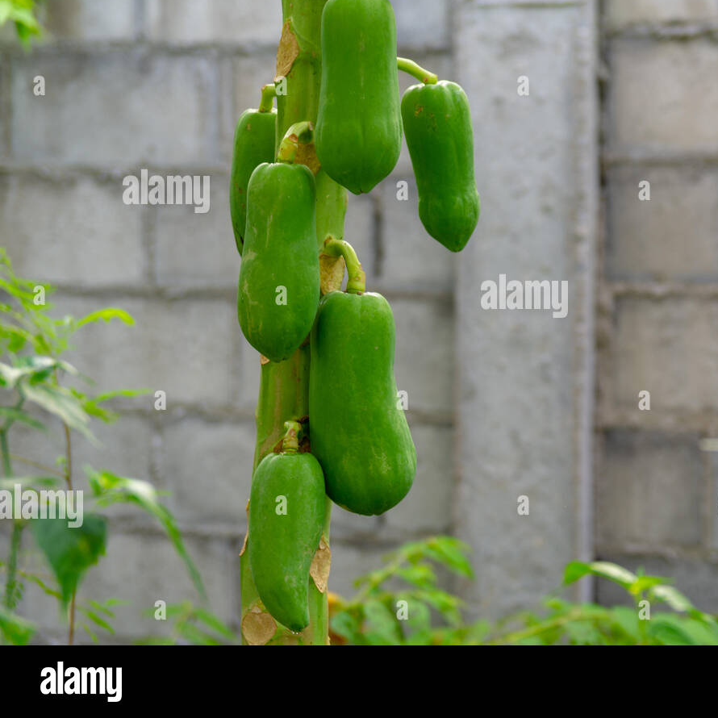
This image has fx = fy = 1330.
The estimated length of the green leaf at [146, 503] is 0.17 meters.
